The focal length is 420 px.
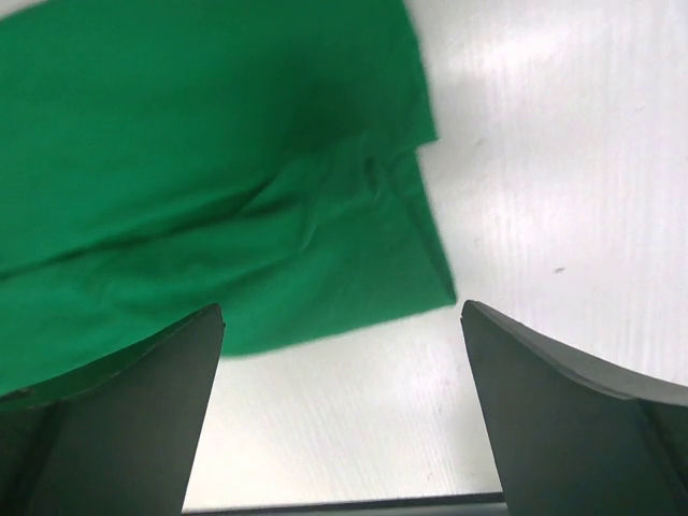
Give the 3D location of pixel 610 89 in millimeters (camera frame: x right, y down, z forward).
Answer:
(116, -75, 187)

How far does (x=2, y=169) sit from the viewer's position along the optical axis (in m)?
0.222

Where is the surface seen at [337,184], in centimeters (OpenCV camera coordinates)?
(-0.5, -3.7, 21.0)

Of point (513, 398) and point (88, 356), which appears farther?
point (88, 356)

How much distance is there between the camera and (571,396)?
0.077 meters

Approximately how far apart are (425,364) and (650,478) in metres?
0.216

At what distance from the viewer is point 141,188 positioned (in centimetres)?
21.9

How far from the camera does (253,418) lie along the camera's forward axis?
31.6cm

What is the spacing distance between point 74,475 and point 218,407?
262mm

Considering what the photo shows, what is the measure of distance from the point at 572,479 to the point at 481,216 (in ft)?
0.523

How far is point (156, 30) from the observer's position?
0.188m

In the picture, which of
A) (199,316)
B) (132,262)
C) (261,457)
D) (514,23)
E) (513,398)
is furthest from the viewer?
(261,457)

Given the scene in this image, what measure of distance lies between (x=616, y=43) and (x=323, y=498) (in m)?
0.360

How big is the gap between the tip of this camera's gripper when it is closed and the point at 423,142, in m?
0.098

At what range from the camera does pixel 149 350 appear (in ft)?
0.325

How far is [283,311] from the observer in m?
0.250

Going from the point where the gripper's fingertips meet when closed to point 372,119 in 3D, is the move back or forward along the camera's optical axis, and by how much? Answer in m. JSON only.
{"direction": "forward", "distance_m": 0.049}

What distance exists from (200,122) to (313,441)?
0.791ft

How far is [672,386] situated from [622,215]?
0.165 meters

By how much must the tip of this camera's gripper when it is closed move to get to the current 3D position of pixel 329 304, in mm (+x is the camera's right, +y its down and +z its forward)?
(-9, 9, 99)

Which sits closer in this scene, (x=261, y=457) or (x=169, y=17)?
(x=169, y=17)

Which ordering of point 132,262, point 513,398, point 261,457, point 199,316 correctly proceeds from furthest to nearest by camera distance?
point 261,457
point 132,262
point 199,316
point 513,398

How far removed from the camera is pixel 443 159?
0.208 meters

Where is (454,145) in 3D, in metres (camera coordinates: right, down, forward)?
(0.052, -0.055, 0.205)

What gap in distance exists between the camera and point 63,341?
0.270 metres

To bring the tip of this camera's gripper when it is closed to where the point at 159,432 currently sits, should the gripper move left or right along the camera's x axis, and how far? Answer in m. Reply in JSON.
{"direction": "left", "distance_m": 0.042}

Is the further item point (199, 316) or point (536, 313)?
point (536, 313)
